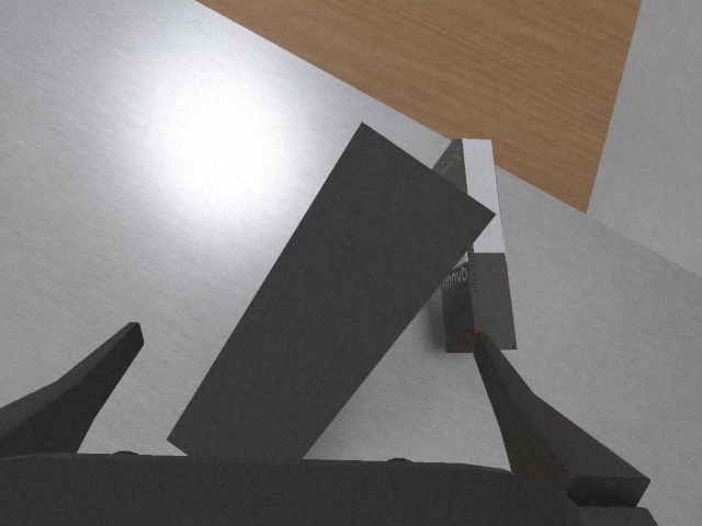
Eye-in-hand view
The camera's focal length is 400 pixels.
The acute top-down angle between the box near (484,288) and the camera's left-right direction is 88°.
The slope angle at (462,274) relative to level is 89°.
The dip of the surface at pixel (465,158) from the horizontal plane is 0°.
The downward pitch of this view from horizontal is 75°.
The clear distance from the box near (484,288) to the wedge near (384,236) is 1.5 cm.
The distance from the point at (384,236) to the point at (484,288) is 8.1 cm.
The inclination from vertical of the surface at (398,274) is 57°.
